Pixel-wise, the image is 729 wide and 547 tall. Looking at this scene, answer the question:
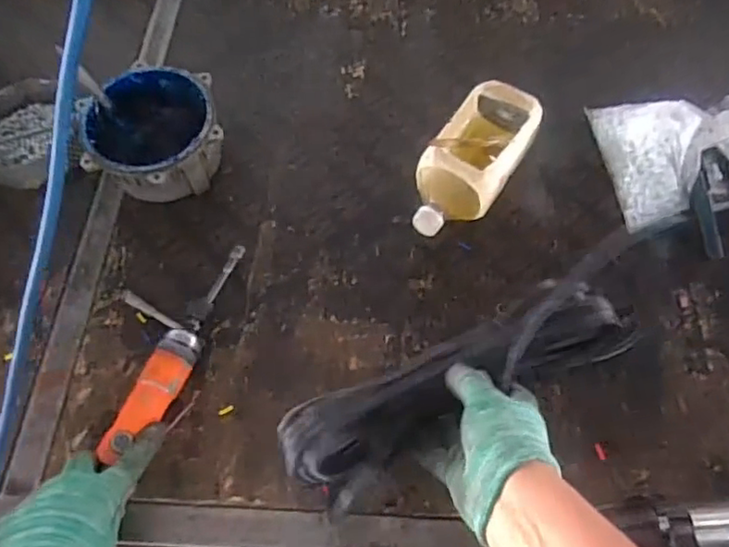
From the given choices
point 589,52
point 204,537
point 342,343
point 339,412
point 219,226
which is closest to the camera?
point 339,412

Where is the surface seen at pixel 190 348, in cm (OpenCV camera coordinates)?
(-17.6, 7.6, 61.2)

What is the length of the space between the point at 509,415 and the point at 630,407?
25.3 centimetres

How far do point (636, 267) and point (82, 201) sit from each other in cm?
65.2

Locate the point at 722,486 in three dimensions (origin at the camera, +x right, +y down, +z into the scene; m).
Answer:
(0.342, 0.204, 0.580)

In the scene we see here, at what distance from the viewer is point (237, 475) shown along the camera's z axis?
581 mm

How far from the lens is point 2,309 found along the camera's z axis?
2.181 ft

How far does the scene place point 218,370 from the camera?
632 mm

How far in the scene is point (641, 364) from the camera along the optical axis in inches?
25.07

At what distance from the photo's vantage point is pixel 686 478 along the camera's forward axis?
0.58 meters

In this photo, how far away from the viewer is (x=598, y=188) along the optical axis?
2.469 ft

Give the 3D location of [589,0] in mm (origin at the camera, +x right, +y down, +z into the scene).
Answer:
(341, -414, 920)

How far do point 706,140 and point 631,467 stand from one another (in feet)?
1.27

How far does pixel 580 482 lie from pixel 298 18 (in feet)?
2.38

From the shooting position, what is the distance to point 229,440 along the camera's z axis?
1.963 feet

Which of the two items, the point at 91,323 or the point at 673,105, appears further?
the point at 673,105

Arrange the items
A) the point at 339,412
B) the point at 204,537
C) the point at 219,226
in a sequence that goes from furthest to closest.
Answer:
the point at 219,226 → the point at 204,537 → the point at 339,412

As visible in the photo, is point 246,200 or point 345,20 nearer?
point 246,200

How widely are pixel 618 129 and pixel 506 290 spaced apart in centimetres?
25.5

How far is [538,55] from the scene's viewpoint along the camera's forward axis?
86.0 centimetres

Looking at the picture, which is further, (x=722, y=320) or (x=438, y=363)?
(x=722, y=320)

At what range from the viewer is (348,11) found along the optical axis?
2.974 feet

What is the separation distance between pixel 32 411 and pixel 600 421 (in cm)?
56.8
